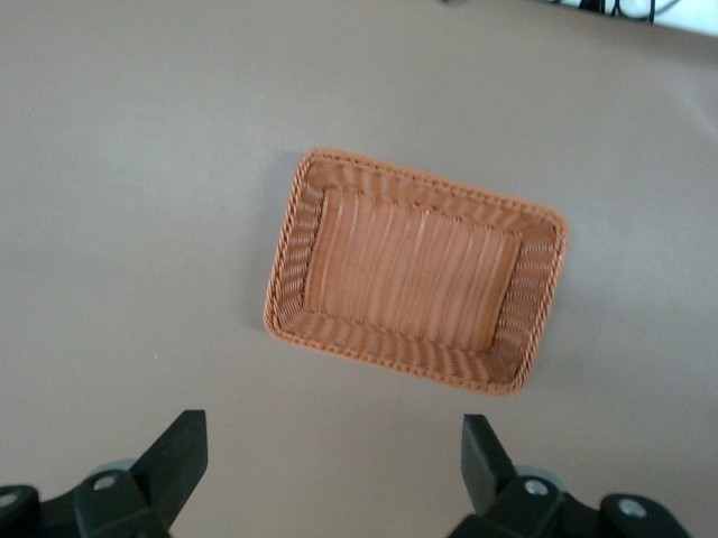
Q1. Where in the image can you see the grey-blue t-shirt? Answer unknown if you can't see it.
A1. unknown

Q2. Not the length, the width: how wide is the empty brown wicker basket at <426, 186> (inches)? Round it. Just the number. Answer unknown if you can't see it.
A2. 9

